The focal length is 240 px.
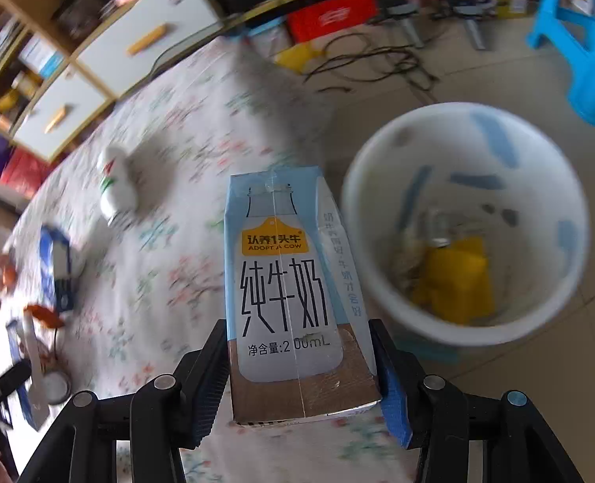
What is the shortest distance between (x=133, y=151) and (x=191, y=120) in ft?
0.321

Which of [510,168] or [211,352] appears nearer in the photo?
[211,352]

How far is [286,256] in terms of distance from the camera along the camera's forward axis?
0.353ft

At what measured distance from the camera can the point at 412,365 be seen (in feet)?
0.250

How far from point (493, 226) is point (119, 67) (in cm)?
87.1

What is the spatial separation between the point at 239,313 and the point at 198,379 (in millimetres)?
31

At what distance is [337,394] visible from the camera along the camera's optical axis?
0.077 m

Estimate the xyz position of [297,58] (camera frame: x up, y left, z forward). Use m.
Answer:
(0.471, 0.000, 0.567)

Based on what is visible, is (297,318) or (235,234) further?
(235,234)

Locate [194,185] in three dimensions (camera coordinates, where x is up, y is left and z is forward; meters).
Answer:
(0.047, 0.086, 0.208)

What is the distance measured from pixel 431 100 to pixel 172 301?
537mm

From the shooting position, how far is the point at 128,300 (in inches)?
7.75

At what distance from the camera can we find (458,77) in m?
0.412

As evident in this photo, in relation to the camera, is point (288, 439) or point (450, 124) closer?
point (288, 439)

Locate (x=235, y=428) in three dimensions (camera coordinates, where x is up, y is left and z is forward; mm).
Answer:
(-118, 39, 135)

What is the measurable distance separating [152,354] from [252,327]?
0.138 meters

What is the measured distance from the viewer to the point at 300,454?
11.8cm

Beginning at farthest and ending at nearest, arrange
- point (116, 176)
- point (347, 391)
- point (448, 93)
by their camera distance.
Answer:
point (448, 93), point (116, 176), point (347, 391)

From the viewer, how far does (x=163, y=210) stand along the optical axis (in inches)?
8.37

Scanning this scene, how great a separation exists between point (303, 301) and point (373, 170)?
0.385 feet

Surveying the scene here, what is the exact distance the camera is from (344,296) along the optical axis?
9.9cm

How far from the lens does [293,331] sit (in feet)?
0.298

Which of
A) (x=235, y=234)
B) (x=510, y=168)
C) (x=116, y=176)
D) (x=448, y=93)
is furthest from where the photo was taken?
(x=448, y=93)
